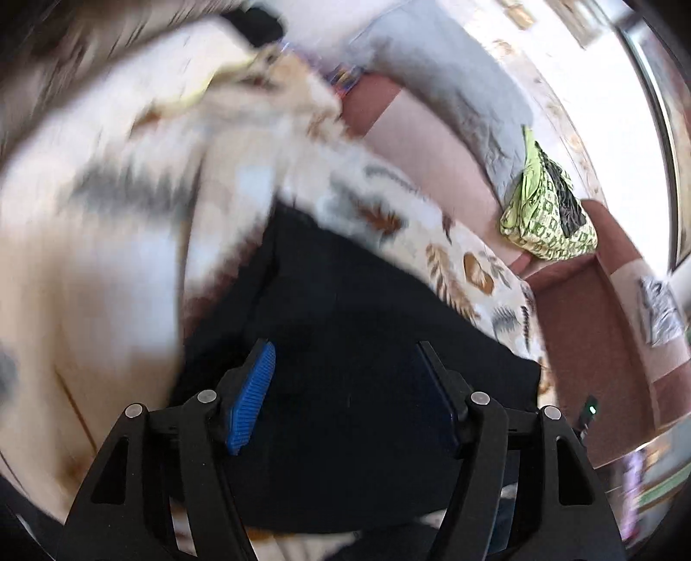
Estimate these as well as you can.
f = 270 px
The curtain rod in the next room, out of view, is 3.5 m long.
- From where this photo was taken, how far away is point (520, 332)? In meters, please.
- 0.548 meters
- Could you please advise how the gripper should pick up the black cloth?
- Pinch a fold and lift gently.
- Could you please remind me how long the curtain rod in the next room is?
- The curtain rod in the next room is 3.5 m long.
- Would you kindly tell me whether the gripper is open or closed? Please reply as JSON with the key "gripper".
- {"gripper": "open"}
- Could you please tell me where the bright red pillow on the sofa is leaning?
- The pillow is grey, leaning against the sofa back.
